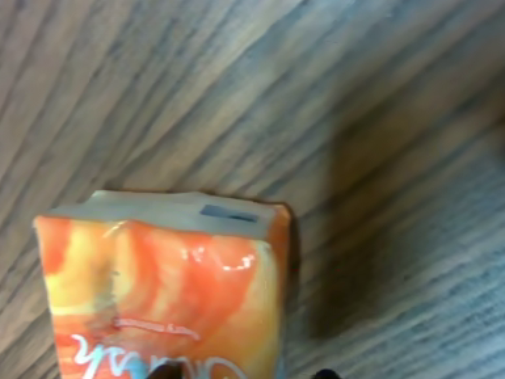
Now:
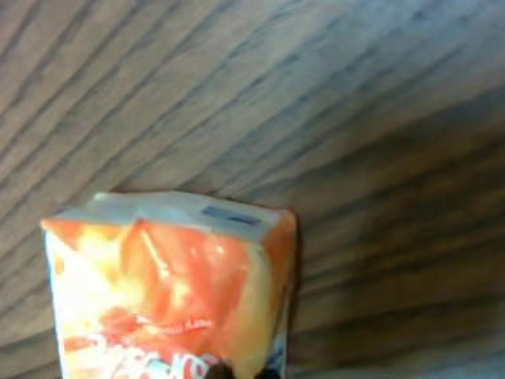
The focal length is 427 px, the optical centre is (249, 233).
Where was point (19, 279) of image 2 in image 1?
out of view
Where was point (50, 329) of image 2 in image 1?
[2, 353]
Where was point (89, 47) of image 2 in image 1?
out of view
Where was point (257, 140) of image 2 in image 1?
[113, 123]
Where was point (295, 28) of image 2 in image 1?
[110, 16]
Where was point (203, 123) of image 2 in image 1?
[65, 122]
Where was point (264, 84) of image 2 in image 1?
[101, 73]
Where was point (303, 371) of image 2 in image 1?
hidden
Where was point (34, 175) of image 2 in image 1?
out of view
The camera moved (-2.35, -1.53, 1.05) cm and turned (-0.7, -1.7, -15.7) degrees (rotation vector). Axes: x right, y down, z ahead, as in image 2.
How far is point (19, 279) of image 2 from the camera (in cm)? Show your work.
In image 1: out of view, so can't triangulate
Estimated depth: about 13.3 cm
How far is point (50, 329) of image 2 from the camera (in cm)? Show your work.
In image 1: (2, 353)
Lens distortion: small
Corrected for the turn = (2, 353) rotated by (0.7, 1.7, 15.7) degrees = (-3, 277)
Parallax in x = -3 - 50 = -53 px
Pixels from centre = -3 - 249 = -252 px
Depth = (focal length * move right - pixels from centre * move ahead) / parallax = (427 * (-2.35) - (-252) * 1.05) / (-53) = (-1003.45 - (-264.6)) / (-53) = -738.85 / (-53) = 13.9 cm
